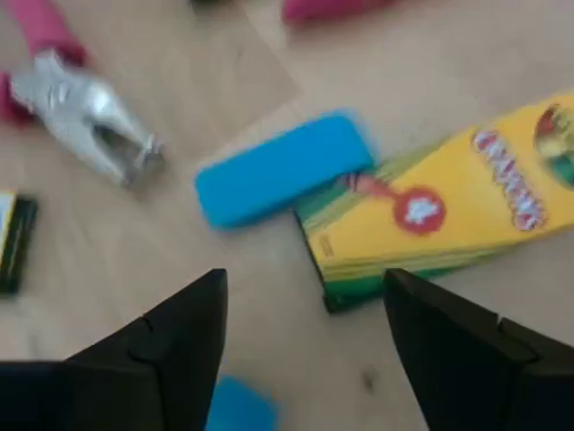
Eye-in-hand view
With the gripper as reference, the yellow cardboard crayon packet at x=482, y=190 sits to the right.
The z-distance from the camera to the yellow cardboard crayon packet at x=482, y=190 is 12.1 centimeters.
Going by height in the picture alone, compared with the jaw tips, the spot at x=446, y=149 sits higher.
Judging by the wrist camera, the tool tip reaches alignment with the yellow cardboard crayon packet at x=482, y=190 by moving up.
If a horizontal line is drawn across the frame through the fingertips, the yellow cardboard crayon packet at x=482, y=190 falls above it.
